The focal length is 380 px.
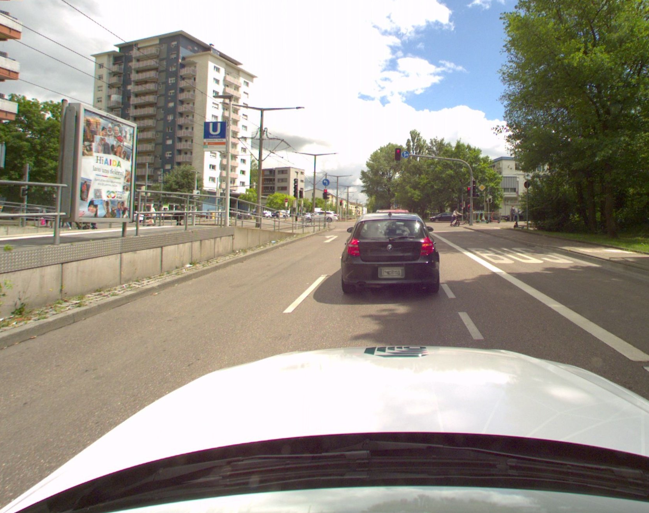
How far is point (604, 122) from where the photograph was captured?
14154 millimetres

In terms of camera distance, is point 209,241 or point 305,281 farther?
point 209,241

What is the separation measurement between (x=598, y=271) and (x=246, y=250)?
395 inches

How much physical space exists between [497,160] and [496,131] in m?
49.5

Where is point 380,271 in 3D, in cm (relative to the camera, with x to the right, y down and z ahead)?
(95, 23, 615)

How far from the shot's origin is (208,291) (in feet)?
24.5

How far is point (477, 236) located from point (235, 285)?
14.7 meters

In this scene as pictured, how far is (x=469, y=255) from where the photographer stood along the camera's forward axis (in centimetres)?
1111

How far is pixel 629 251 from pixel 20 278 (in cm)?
1389

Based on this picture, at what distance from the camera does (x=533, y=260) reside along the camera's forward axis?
9822 millimetres

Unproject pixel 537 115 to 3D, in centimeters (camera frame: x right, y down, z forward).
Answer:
(1064, -683, 1664)

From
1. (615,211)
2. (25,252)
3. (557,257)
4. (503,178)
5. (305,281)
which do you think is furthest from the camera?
(503,178)

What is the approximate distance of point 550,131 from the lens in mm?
13158

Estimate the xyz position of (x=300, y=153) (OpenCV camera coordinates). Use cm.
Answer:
(-312, -1475, 5445)

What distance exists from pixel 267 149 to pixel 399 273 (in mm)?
22733

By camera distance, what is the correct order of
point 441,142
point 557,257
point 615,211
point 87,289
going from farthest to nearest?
point 441,142, point 615,211, point 557,257, point 87,289

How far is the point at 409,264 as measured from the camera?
19.7ft

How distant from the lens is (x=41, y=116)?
35.3 meters

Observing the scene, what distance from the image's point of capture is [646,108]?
43.8 feet

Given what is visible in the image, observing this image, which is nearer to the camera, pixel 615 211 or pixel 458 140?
pixel 615 211

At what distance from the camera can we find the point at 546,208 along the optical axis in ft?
65.1

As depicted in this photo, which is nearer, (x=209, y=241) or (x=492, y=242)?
(x=209, y=241)

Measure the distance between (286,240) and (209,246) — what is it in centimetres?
632
